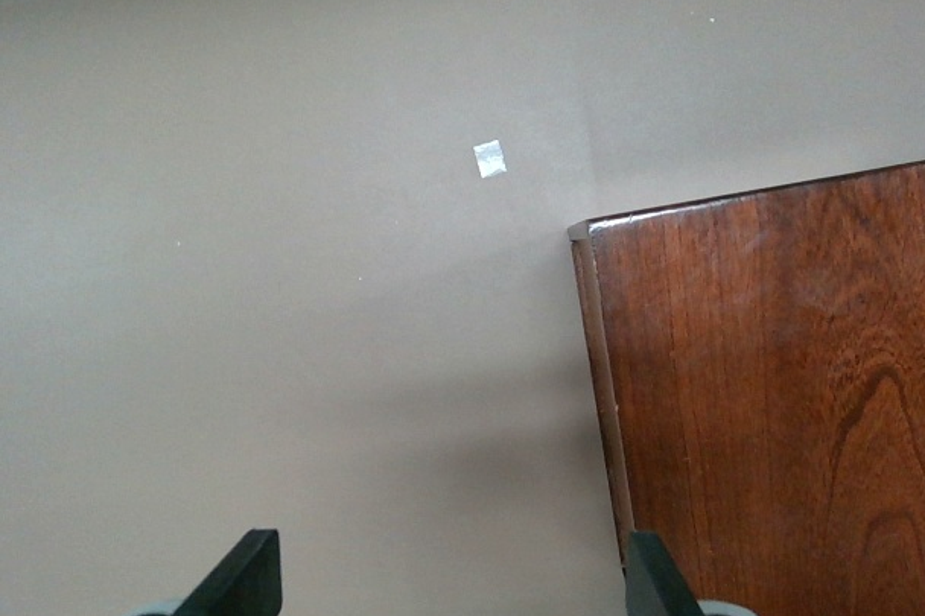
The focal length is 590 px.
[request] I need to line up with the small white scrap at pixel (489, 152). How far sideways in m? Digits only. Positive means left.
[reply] -0.007
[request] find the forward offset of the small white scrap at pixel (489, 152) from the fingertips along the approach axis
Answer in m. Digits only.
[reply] 0.390
